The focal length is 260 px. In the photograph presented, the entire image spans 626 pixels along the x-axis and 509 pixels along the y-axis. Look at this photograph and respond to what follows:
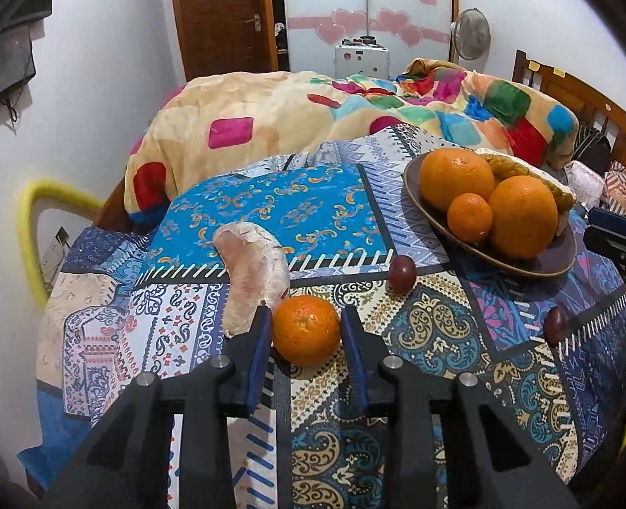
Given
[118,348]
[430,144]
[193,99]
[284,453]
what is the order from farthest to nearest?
1. [193,99]
2. [430,144]
3. [118,348]
4. [284,453]

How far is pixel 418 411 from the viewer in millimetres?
55

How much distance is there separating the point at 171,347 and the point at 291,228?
0.417 ft

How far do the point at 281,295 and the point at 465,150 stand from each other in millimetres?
180

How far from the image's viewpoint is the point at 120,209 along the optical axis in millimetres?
450

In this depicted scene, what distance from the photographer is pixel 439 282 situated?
159 millimetres

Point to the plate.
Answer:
(555, 264)

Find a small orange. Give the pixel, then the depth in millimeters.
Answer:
(306, 329), 115 millimeters

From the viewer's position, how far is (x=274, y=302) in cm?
13.8

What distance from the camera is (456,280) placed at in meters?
0.16

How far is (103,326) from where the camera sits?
8.20 inches

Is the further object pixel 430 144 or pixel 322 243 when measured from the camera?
pixel 430 144

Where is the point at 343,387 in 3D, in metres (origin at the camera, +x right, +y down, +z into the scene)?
(0.016, 0.068, 0.118)

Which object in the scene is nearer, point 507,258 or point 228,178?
point 507,258

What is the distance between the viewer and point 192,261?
186mm

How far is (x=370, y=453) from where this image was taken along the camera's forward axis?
0.09m

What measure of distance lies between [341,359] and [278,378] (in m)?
0.04

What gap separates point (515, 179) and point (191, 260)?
0.25 m

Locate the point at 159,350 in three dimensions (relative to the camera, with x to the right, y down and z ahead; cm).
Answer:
(-9.7, 6.1, 13.1)
